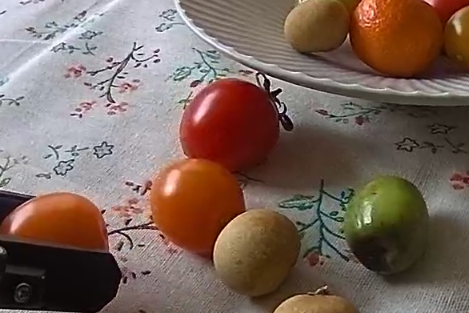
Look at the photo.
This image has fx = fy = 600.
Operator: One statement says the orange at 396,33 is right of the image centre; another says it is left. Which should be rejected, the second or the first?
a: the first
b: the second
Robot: b
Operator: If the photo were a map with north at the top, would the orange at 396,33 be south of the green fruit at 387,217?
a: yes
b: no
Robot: b
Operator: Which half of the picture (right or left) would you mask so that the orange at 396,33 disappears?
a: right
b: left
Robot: a
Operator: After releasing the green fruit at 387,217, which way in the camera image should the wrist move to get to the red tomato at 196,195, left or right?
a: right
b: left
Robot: b
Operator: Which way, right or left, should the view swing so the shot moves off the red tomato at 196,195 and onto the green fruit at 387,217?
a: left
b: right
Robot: b
